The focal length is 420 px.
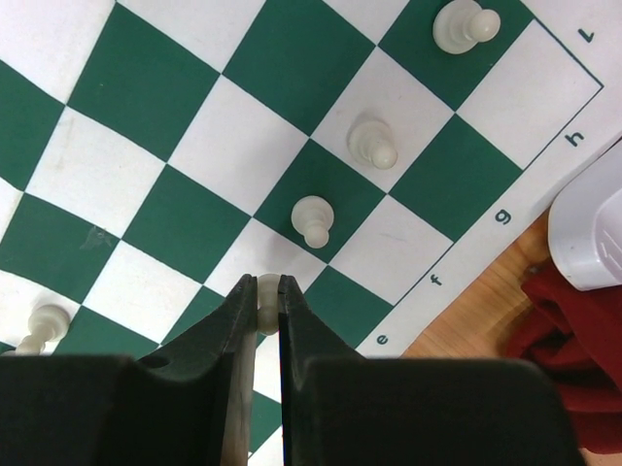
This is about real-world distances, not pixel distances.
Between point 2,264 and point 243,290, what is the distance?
4.24 inches

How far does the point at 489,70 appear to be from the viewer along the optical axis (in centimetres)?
14.5

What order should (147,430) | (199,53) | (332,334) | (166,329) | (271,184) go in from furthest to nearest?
(166,329), (271,184), (199,53), (332,334), (147,430)

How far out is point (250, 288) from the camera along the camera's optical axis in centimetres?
12.5

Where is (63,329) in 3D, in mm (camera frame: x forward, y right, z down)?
(169, -104, 41)

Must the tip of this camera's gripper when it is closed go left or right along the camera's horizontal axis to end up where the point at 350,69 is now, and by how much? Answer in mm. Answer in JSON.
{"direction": "right", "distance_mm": 28}

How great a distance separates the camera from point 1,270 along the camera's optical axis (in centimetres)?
15.7

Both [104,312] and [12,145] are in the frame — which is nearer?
[12,145]

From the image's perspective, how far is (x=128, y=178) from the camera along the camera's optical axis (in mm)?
147

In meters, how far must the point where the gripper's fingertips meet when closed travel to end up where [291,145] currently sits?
0.05

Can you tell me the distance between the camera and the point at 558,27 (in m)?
0.14

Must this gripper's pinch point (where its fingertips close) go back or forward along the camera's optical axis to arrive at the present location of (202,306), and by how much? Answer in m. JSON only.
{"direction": "forward", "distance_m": 0.026}

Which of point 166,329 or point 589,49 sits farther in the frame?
point 166,329

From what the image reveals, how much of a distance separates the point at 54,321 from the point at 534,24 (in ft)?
0.69

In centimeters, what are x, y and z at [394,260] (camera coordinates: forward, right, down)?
(17.4, 3.4, 1.1)

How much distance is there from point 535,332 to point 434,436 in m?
0.18

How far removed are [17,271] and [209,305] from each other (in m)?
0.08

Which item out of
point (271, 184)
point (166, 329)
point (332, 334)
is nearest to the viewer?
point (332, 334)

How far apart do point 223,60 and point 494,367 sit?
128 millimetres

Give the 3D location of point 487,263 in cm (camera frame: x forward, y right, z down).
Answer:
(17.9, 7.3, 1.3)

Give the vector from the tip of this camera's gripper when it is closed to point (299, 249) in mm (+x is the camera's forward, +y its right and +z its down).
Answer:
(19, 10, -12)

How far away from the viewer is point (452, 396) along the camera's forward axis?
3.2 cm

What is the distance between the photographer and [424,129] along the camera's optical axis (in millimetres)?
151

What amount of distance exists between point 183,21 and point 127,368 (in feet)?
0.41

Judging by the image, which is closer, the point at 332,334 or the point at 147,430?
the point at 147,430

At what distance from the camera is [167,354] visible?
0.08 m

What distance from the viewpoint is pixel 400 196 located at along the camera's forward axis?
0.531ft
